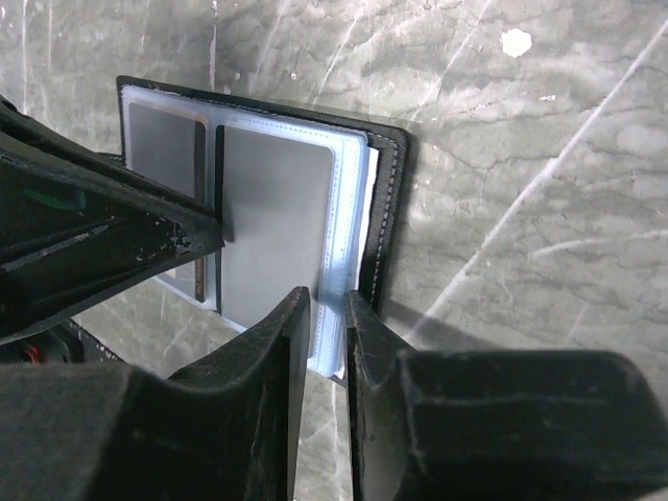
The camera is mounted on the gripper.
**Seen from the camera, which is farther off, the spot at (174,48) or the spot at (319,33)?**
The spot at (174,48)

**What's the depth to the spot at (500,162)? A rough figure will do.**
118 mm

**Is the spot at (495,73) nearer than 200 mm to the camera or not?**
Yes

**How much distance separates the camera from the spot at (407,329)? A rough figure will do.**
150 mm

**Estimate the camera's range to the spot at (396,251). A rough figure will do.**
144 mm

